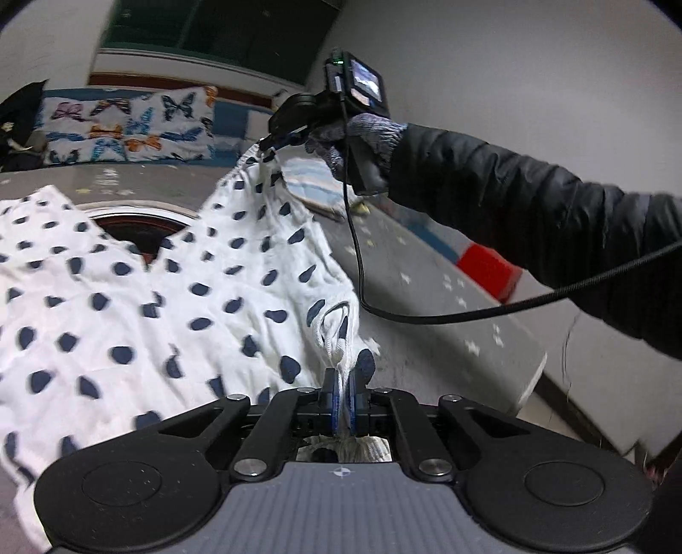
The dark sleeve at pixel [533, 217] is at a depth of 9.8 inches.
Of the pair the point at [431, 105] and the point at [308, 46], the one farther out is the point at [308, 46].
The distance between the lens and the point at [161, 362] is 7.6 inches.
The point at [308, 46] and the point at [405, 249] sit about 119.7 inches from each other.
